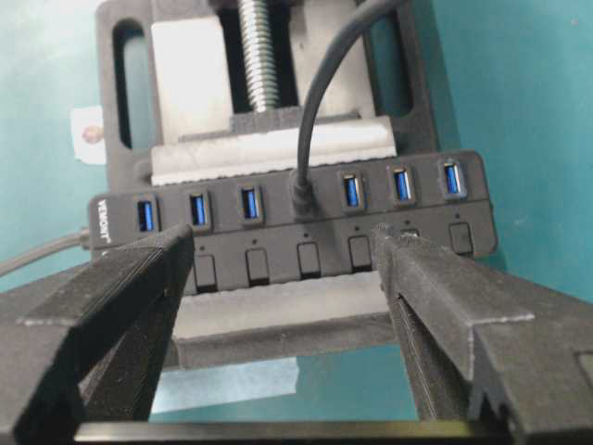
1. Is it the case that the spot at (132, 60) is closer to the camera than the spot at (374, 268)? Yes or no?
No.
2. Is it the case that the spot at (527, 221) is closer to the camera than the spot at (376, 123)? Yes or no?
No.
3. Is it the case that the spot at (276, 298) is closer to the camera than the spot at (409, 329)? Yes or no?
No.
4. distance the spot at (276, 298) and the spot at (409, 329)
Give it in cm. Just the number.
10.5
